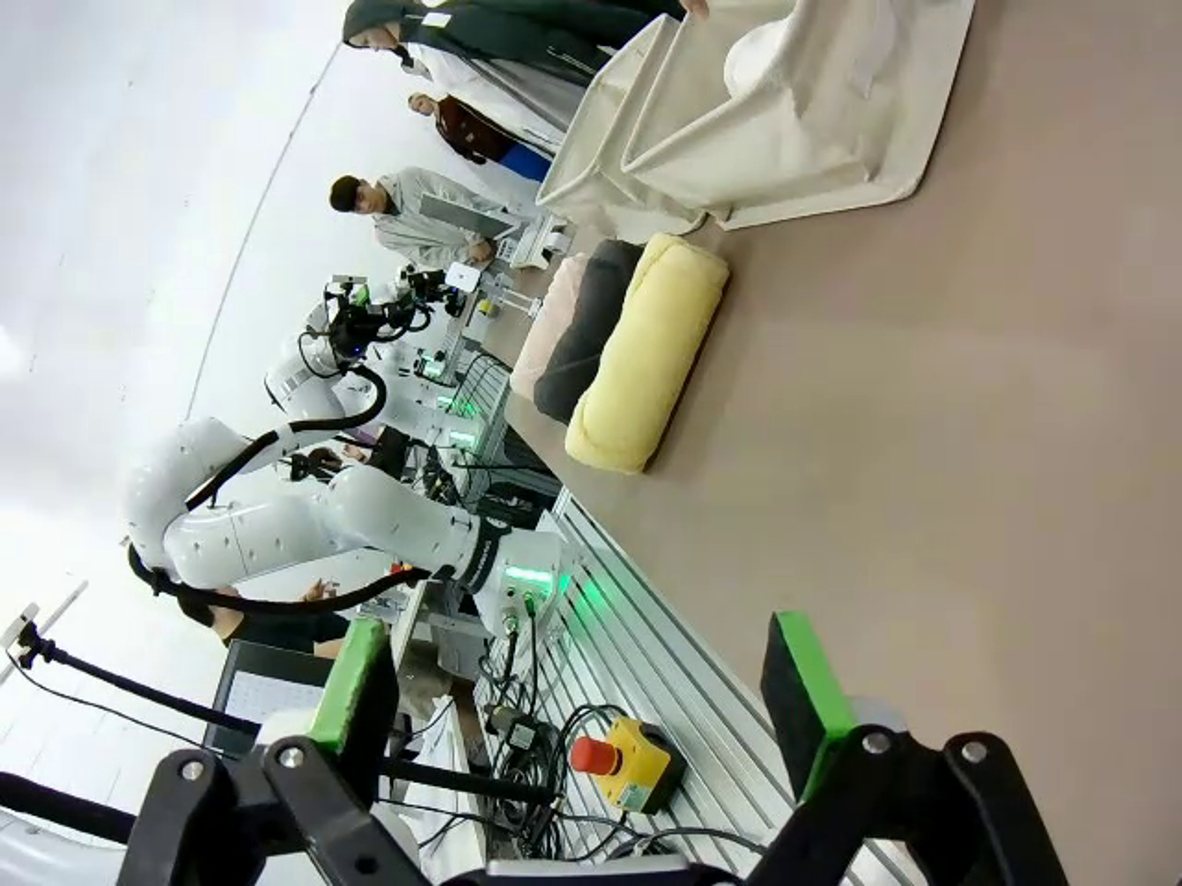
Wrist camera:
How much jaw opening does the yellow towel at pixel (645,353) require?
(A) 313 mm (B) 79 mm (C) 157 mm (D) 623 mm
B

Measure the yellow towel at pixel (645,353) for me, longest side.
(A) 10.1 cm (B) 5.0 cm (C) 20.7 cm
C

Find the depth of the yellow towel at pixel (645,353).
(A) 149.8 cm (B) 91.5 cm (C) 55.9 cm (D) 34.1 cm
C

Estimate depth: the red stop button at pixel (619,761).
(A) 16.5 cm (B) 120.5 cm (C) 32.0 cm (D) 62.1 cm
D

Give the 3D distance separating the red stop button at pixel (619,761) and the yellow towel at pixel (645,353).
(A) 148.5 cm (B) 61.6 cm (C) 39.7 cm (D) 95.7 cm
C

